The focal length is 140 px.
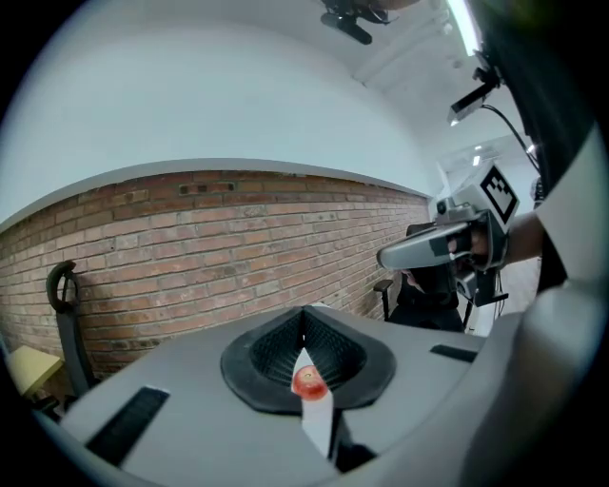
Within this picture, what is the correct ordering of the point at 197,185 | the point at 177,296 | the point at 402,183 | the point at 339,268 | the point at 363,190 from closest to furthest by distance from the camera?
1. the point at 177,296
2. the point at 197,185
3. the point at 339,268
4. the point at 363,190
5. the point at 402,183

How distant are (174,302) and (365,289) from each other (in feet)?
3.454

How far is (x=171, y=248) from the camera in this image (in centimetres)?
41.9

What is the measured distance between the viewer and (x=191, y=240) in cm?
46.0

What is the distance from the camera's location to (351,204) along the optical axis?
91.3cm

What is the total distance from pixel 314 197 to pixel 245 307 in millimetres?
634

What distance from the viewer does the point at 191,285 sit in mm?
445

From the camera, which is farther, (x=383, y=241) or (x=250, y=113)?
(x=383, y=241)

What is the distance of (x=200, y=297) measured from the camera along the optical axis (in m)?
0.456

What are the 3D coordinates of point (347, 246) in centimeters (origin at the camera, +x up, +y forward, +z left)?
(-3.1, 85.6, -27.2)

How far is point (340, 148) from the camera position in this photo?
2.289ft

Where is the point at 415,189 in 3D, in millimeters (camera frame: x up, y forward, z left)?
(598, 1350, -1286)

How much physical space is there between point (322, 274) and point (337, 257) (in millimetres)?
142

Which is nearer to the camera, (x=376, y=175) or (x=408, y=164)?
(x=376, y=175)

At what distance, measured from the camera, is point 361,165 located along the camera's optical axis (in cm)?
78.8

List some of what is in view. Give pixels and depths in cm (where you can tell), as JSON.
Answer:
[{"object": "chair", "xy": [429, 305], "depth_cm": 81.5}, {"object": "apple", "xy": [307, 382]}]

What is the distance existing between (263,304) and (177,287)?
34.7 centimetres

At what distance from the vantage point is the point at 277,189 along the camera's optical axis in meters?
0.655
